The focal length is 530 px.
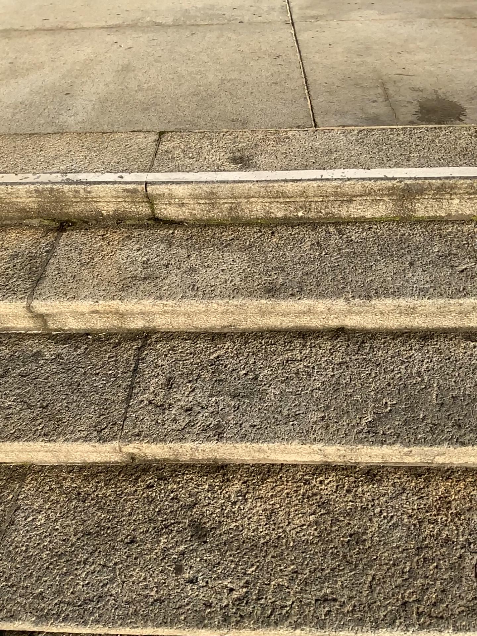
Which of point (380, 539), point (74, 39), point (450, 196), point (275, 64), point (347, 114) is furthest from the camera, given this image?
point (74, 39)

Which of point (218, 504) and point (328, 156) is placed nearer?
point (218, 504)

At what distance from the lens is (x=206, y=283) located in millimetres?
1291

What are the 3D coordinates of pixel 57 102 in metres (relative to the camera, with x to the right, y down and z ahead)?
(-0.65, -0.75, 1.89)

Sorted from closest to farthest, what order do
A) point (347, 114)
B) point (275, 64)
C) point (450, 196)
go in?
1. point (450, 196)
2. point (347, 114)
3. point (275, 64)

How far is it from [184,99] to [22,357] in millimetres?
1087

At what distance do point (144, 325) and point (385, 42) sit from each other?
6.07ft

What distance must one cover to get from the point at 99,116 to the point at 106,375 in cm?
96

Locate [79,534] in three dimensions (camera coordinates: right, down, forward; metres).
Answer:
(-0.33, 0.47, 1.11)

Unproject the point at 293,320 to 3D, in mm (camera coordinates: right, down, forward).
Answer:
(136, 23, 1285)

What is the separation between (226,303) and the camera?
4.09 feet

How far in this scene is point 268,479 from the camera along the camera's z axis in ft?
3.90

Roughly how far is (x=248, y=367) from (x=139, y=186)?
57 centimetres

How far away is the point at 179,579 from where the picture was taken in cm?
103

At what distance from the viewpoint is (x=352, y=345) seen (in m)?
1.31

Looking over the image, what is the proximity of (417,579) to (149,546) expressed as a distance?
1.75ft

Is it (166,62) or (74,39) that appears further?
(74,39)

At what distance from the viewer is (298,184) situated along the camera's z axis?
1396mm

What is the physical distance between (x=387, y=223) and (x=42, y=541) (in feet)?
3.78

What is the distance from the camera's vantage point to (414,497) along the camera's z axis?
3.76 ft

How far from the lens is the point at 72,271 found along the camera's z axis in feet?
4.41

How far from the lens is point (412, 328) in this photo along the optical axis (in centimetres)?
131
